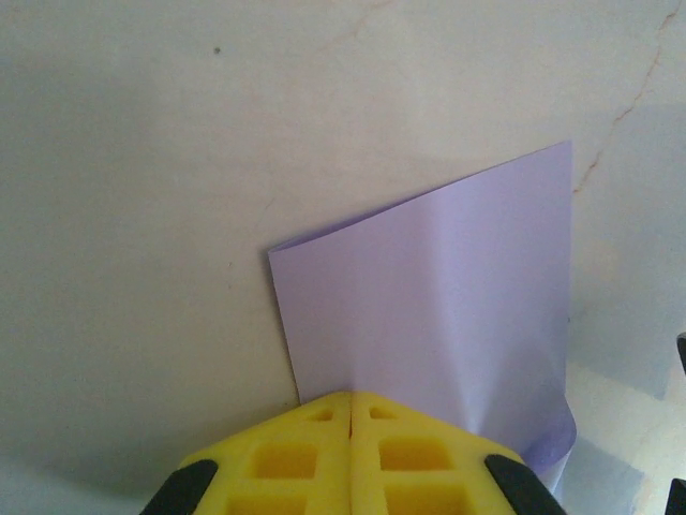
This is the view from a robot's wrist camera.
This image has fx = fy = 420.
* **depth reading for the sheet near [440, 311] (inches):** 4.1
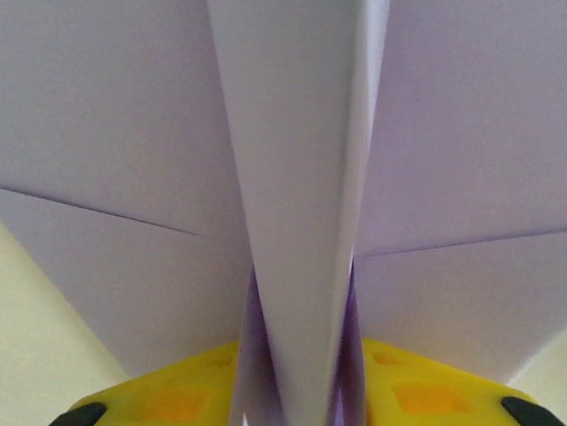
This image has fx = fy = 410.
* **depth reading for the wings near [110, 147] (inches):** 3.4
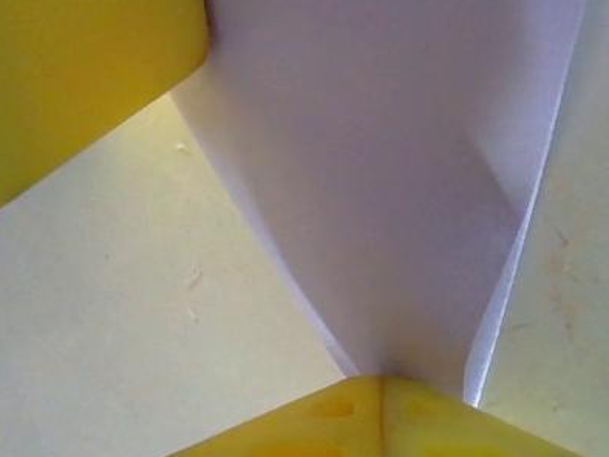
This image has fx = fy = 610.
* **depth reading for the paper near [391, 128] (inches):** 3.0
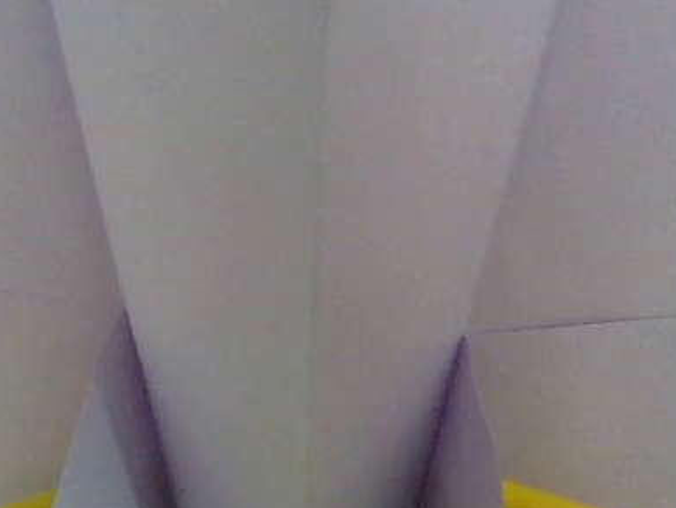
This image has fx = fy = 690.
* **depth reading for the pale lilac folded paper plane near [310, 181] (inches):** 2.7
